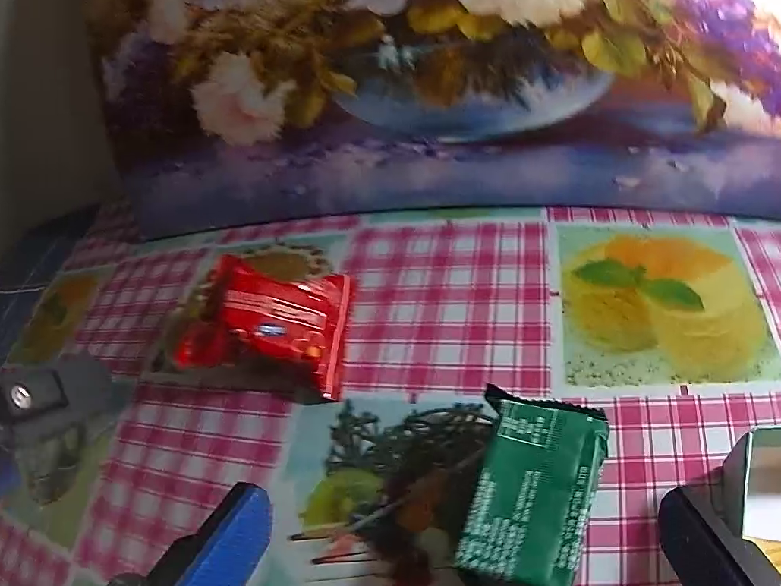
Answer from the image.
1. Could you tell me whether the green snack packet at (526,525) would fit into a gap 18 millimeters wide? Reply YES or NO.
NO.
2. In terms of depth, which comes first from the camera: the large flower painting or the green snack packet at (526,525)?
The green snack packet.
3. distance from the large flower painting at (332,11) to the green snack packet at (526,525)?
289 millimeters.
